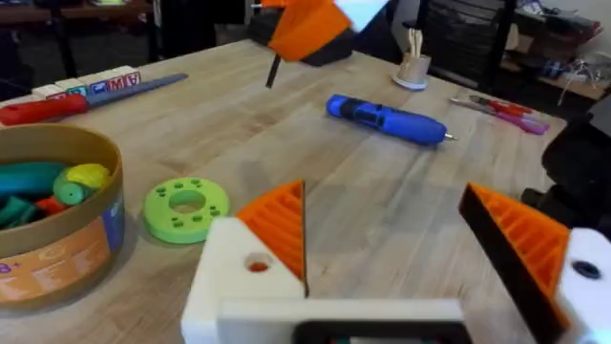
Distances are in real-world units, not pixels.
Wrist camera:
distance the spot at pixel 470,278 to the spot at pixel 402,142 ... 273 mm
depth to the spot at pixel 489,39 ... 1534 mm
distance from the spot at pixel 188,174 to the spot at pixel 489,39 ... 1578 mm
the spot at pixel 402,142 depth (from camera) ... 589 mm
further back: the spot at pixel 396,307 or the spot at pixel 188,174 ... the spot at pixel 188,174
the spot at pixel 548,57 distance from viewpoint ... 1689 mm
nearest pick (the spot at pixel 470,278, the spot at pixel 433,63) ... the spot at pixel 470,278
